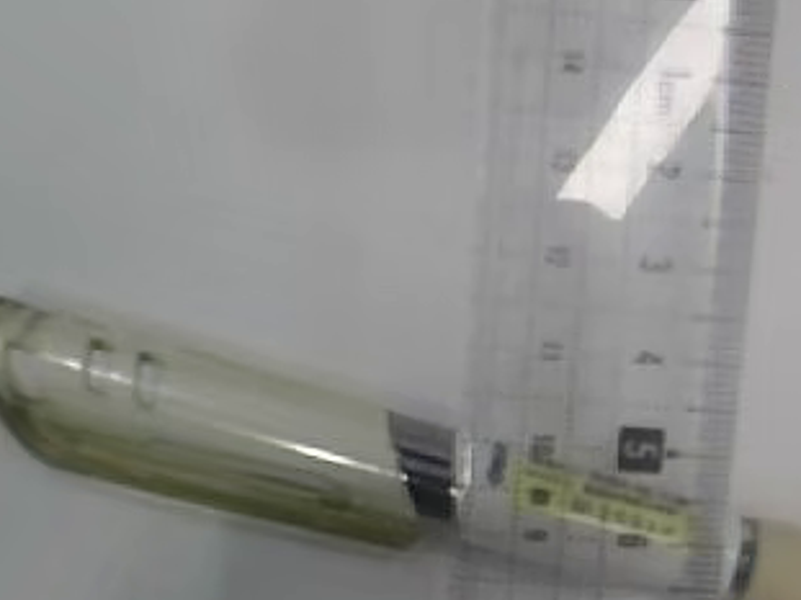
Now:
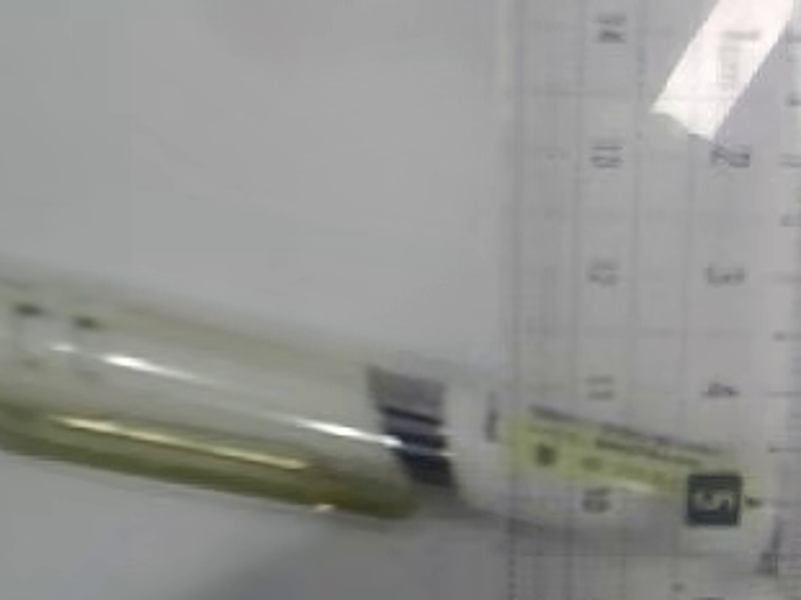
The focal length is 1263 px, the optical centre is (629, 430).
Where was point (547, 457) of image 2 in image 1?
[540, 499]
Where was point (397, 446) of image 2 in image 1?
[408, 483]
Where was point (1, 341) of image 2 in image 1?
[71, 371]
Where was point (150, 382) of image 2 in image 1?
[198, 414]
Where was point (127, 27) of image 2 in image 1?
[198, 108]
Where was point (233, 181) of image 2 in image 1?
[279, 245]
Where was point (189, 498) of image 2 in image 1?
[218, 521]
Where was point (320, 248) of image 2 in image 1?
[351, 307]
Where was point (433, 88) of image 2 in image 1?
[459, 175]
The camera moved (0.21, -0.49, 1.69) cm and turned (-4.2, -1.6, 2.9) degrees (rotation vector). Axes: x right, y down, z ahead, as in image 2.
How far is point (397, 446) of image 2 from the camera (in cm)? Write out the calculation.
In image 1: (408, 483)
Lens distortion: small
Corrected for the turn = (408, 483) rotated by (4.2, 1.6, -2.9) degrees = (445, 401)
Disparity in x = 445 − 397 = 48 px
Pixels from centre = 445 − 629 = -184 px
Depth = (focal length × move right − pixels from centre × move ahead) / disparity = (1263 × 0.21 − (-184) × 1.69) / 48 = (265.23 − (-310.96)) / 48 = 576.19 / 48 = 12.0 cm
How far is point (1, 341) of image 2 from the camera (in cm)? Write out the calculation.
In image 1: (71, 371)
Lens distortion: small
Corrected for the turn = (71, 371) rotated by (4.2, 1.6, -2.9) degrees = (105, 306)
Disparity in x = 105 − 1 = 104 px
Pixels from centre = 105 − 629 = -524 px
Depth = (focal length × move right − pixels from centre × move ahead) / disparity = (1263 × 0.21 − (-524) × 1.69) / 104 = (265.23 − (-885.56)) / 104 = 1150.79 / 104 = 11.1 cm
